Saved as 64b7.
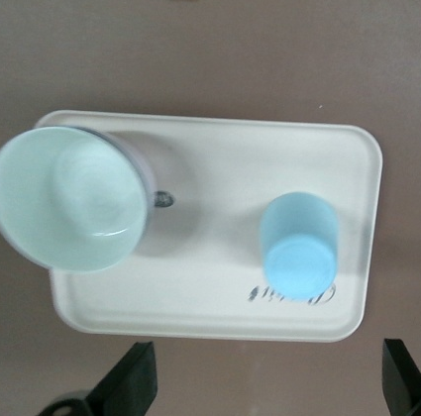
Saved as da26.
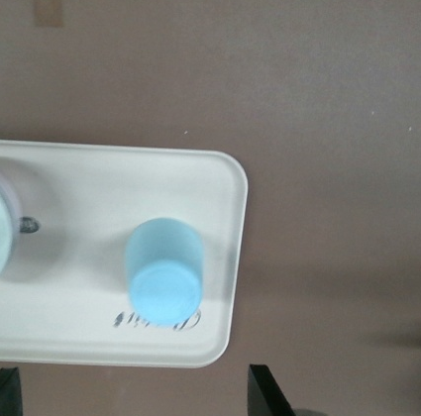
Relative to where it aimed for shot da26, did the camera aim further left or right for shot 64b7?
left

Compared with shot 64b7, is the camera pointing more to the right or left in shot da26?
right

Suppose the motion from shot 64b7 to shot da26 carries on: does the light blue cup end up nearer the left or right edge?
left

